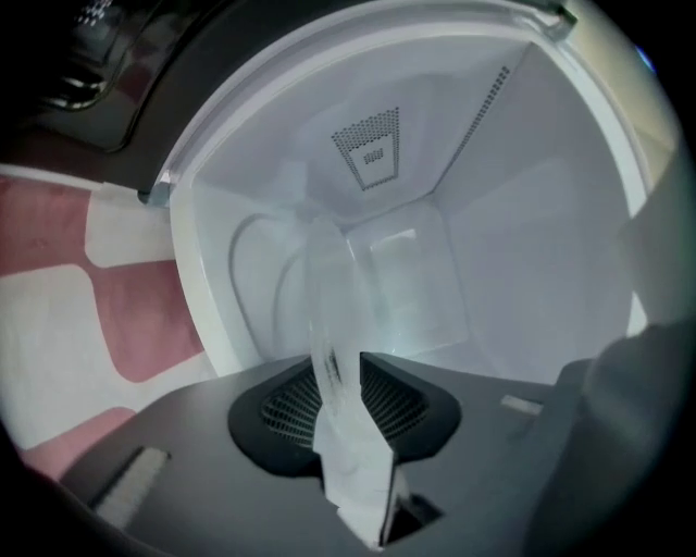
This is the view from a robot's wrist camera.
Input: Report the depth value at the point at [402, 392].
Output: about 6.3 cm
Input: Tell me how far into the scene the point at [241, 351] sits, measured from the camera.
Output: about 6.3 cm
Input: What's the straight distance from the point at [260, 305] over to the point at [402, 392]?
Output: about 8.5 cm
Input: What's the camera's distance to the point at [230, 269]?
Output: about 7.1 cm
